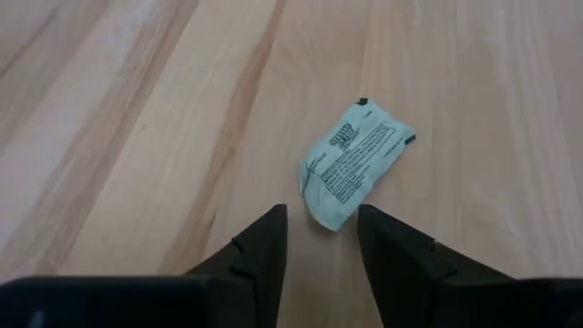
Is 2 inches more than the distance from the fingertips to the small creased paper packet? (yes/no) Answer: yes
